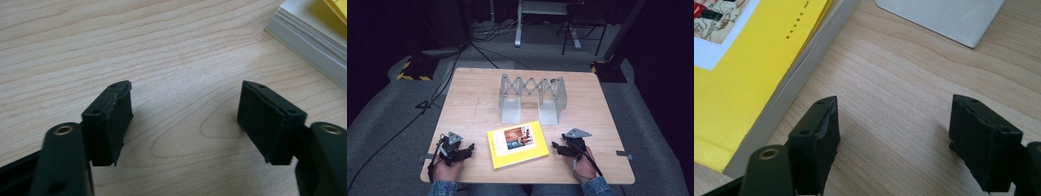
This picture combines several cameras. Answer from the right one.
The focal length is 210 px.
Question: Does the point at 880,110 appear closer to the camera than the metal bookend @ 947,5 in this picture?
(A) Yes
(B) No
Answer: (A) Yes

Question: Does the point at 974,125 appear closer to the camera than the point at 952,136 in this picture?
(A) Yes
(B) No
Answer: (A) Yes

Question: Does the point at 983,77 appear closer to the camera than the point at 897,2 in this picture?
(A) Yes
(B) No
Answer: (A) Yes

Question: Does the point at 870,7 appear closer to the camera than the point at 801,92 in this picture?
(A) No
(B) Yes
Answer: (A) No

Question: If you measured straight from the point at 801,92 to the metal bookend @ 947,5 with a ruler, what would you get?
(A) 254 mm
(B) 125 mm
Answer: (B) 125 mm

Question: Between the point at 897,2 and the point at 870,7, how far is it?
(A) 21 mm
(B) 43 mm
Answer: (A) 21 mm

